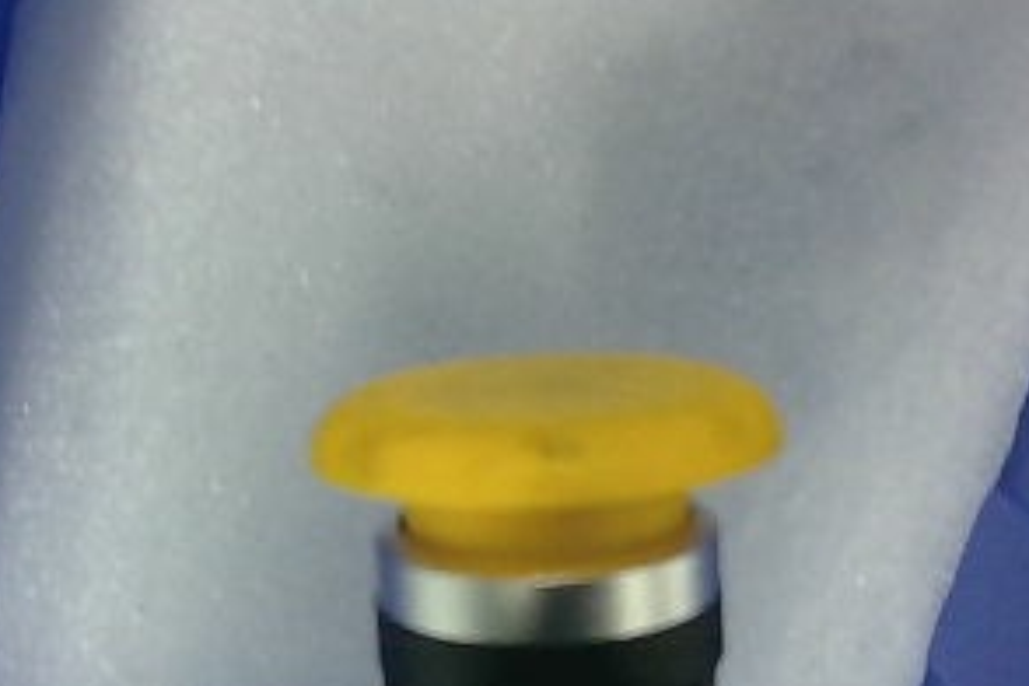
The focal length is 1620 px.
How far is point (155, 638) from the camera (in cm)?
27.0
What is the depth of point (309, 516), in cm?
26.4
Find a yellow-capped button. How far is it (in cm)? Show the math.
Location: (519, 463)
Opposite edges: (316, 463), (757, 463)
Size in the image = 757 − 316 = 441 px
Real size ≈ 4.1 cm
Depth = focal length × real size / size in the image = 1620 × 4.1 / 441 = 15.1 cm
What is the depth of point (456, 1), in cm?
24.4
